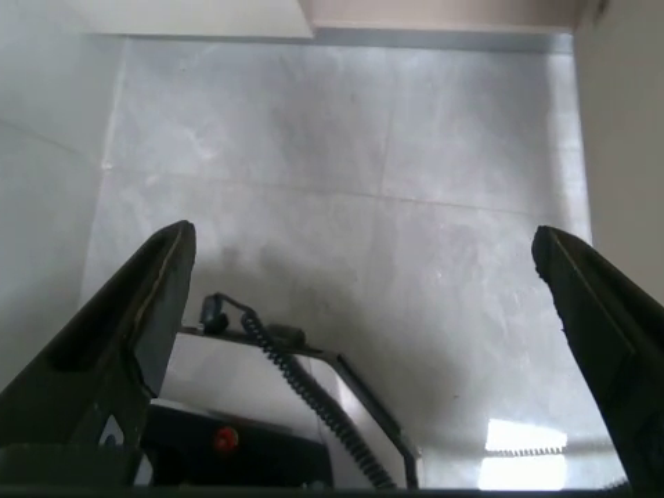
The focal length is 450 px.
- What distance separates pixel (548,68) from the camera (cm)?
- The z-distance from the camera to pixel (548,68) is 71.6 centimetres.
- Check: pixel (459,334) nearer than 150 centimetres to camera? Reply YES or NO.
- YES
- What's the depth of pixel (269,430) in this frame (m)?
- From where the picture was taken, pixel (269,430) is about 0.524 metres away.
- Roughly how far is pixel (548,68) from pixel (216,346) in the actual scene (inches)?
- A string stretched from pixel (548,68) to pixel (216,346) would measure 25.9 inches.
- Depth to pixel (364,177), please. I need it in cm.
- The range from the camera to pixel (364,177) is 77.8 centimetres.
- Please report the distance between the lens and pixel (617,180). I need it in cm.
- The camera sees pixel (617,180) at a depth of 45.7 centimetres.
